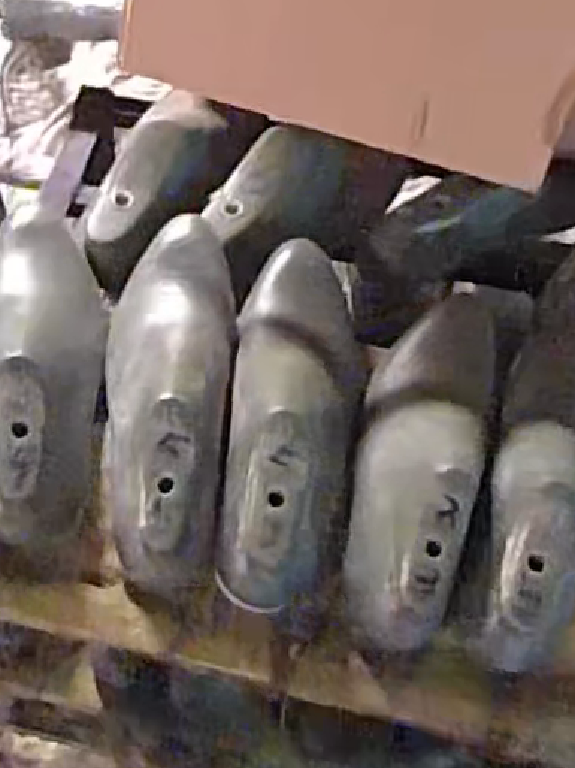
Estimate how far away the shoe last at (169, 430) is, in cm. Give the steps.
Opposite edges: (184, 214), (146, 593)
Physical size ≈ 22.5 cm
Size in pixels = sqrt((184 - 146)^2 + (593 - 214)^2) = 381 px
Focal length ≈ 930 px
Distance = focal length * physical size / size in pixels = 930 * 22.5 / 381 = 54.9 cm
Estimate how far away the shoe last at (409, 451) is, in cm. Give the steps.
Opposite edges: (452, 293), (400, 652)
Physical size ≈ 21.1 cm
Size in pixels = sqrt((452 - 400)^2 + (652 - 293)^2) = 363 px
Distance = focal length * physical size / size in pixels = 930 * 21.1 / 363 = 54.1 cm
